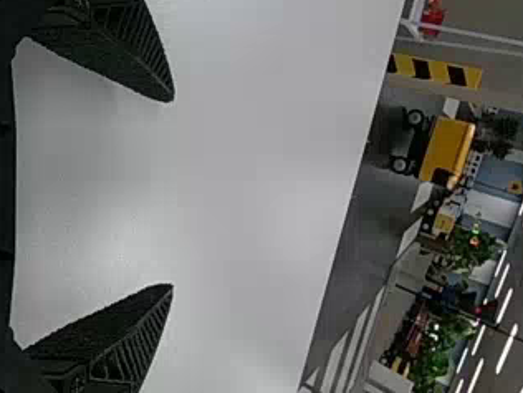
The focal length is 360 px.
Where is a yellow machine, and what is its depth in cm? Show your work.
Location: (454, 131)
Endpoints: (437, 183), (457, 122)
Apparent size = √((457 - 437)² + (183 - 122)²) = 64 px
True size ≈ 67.4 cm
Depth = focal length · true size / apparent size = 360 · 67.4 / 64 = 379.1 cm
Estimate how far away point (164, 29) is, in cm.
18.4
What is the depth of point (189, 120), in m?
0.22
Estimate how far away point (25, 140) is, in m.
0.14
